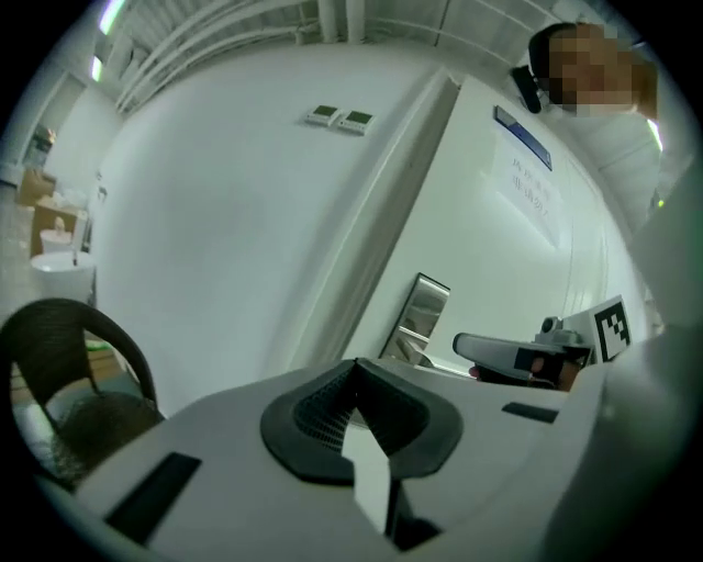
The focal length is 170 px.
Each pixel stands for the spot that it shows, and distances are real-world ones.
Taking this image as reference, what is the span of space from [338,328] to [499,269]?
35.2 centimetres

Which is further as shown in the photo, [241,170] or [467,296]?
[241,170]

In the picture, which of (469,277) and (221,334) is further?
(221,334)

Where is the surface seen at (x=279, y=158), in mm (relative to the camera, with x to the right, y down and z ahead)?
(-194, -325, 363)

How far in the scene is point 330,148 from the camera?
13.99 inches

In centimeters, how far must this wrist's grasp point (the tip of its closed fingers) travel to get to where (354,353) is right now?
18.0

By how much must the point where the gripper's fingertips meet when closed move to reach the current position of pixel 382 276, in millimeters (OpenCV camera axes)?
(43, -61, 167)

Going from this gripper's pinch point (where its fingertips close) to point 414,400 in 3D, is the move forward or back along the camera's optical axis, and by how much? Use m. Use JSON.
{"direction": "back", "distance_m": 0.052}

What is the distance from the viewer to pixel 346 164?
35.0 centimetres

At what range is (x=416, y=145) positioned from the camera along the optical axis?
0.309 meters

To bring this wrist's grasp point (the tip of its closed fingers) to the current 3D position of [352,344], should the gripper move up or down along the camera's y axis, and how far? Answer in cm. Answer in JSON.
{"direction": "down", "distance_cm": 5.6}

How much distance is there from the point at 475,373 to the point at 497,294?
22.3 centimetres

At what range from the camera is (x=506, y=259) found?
27.7 centimetres

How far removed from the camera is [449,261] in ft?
0.915

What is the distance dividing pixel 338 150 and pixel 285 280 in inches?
13.55

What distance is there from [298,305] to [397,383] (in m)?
0.295

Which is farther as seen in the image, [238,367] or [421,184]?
[238,367]

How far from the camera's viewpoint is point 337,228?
0.336 metres

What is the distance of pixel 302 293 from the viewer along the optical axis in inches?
13.18

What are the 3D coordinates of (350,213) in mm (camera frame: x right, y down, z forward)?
(-4, -142, 337)

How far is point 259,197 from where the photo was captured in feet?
1.186

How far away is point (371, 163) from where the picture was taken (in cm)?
33.9

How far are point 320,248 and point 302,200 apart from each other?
0.130 m

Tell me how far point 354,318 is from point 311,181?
0.326 m

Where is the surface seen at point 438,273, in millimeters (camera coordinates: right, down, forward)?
(154, -12, 278)
